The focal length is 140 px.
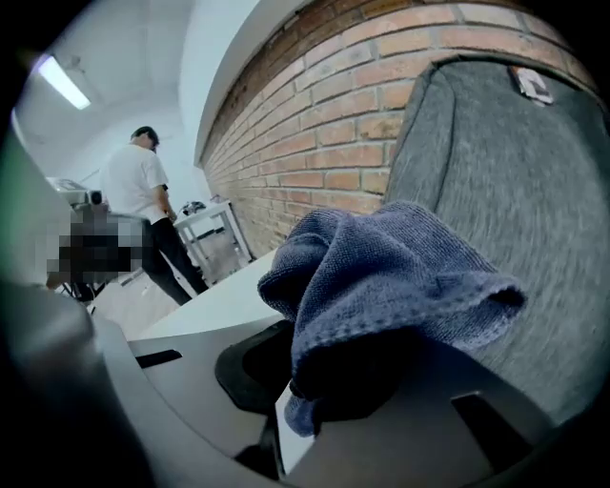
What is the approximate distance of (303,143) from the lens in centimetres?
38.6

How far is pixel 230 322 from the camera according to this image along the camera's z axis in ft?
0.697

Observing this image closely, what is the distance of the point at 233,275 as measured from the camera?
0.321 meters

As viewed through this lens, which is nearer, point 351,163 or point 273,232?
point 351,163

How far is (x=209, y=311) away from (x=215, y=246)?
8.208 feet

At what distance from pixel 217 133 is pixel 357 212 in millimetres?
1283

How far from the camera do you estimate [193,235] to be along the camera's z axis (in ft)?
5.711

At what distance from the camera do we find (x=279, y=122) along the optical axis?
406mm

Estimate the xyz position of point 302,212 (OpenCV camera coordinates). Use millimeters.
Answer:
(-35, -117, 549)

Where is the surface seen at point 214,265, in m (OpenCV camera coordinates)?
(-1.354, 0.322, 1.785)

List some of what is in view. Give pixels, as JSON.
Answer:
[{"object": "white shirt", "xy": [143, 190]}, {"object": "grey backpack fabric", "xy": [515, 190]}, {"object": "cloth", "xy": [382, 275]}]

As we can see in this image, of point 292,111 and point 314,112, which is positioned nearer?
point 314,112

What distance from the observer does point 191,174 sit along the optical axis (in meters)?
2.109

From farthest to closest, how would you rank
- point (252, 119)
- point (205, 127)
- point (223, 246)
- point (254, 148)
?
1. point (223, 246)
2. point (205, 127)
3. point (254, 148)
4. point (252, 119)

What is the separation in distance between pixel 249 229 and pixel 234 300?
1.099 meters

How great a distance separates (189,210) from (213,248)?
1.252 meters

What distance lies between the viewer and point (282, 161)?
49.3 cm

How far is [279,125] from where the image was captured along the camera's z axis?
0.414m
